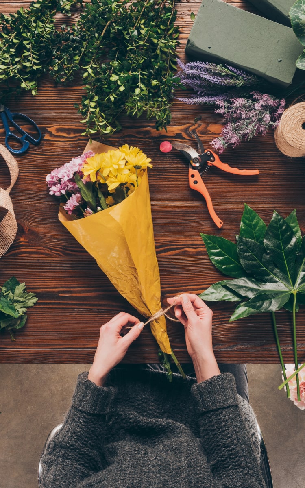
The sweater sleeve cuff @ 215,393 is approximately 0.09m in width.
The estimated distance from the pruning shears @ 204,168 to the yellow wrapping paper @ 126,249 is 0.26m.
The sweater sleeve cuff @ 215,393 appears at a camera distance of 0.84m.
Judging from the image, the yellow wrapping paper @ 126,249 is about 0.45m long.
